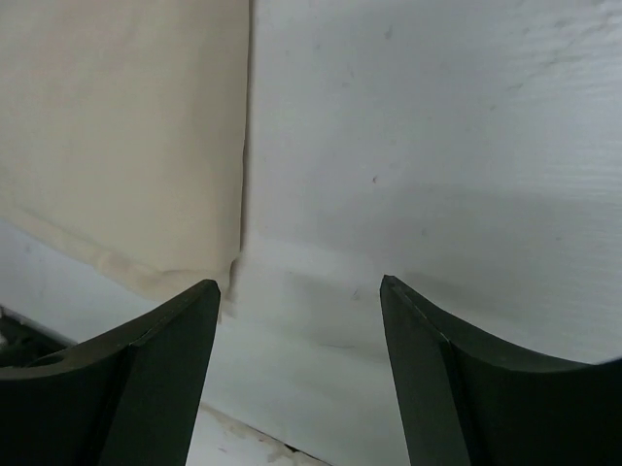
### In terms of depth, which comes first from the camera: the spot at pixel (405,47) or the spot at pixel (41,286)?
spot at pixel (405,47)

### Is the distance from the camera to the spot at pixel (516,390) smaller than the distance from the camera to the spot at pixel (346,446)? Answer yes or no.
Yes.

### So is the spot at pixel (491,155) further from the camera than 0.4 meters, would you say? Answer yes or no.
No.

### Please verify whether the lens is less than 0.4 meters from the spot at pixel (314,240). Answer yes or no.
Yes.

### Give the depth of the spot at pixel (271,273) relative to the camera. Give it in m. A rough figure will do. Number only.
0.23

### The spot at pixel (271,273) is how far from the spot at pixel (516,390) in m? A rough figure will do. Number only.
0.18

